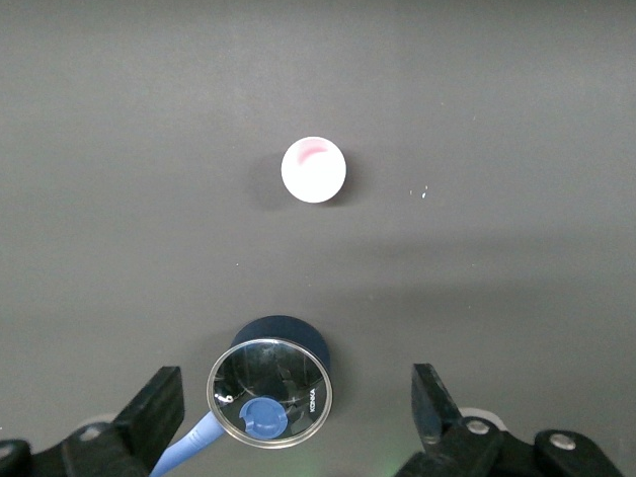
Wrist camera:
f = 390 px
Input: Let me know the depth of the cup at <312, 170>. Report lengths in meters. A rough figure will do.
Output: Roughly 0.51 m from the viewpoint.
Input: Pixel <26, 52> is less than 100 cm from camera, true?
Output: Yes.
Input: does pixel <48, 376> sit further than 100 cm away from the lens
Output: No.
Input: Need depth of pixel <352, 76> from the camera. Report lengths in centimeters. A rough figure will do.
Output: Pixel <352, 76> sits about 52 cm away.
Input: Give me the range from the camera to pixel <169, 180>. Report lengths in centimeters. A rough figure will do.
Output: Pixel <169, 180> sits about 56 cm away.
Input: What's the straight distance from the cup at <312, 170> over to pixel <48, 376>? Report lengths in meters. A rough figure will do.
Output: Close to 0.55 m.
